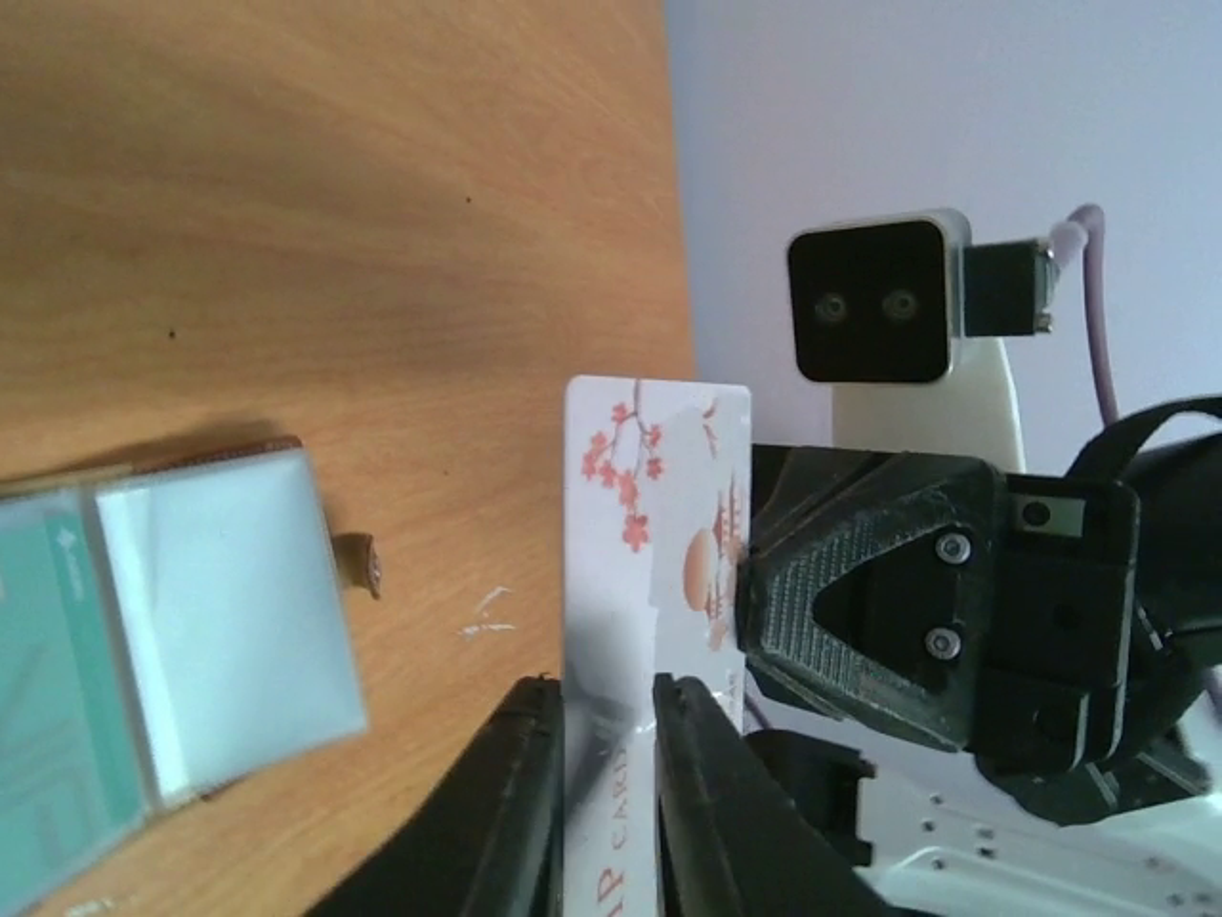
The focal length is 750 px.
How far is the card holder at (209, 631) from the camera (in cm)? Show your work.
Actual span ~ 9.9 cm
Opposite edges: (129, 465), (182, 805)
Span in the image = sqrt((182 - 129)**2 + (805 - 465)**2) = 344 px
Distance = focal length * actual span / span in the image = 750 * 9.9 / 344 = 21.6 cm
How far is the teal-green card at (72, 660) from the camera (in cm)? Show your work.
Actual span ~ 9.4 cm
Opposite edges: (72, 495), (72, 872)
Span in the image = 872 - 495 = 377 px
Distance = focal length * actual span / span in the image = 750 * 9.4 / 377 = 18.7 cm
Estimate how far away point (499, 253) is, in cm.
40.0
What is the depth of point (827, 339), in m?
0.20
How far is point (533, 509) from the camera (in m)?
0.42
